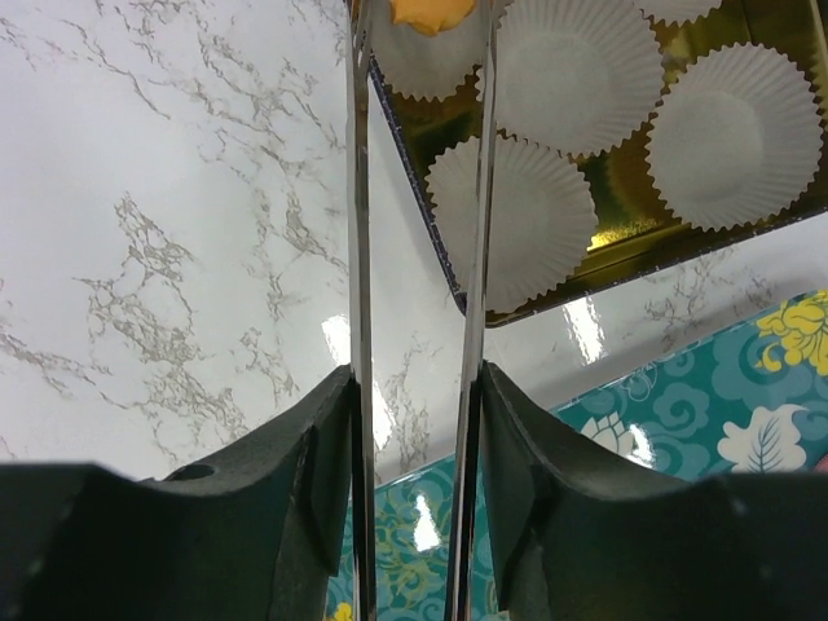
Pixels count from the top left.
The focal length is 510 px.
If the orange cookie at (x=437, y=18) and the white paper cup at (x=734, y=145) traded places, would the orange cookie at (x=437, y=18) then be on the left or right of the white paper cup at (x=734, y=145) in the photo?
Right
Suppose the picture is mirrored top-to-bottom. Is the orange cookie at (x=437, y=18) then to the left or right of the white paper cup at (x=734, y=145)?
Left
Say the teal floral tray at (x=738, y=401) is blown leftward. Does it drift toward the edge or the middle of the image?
The middle
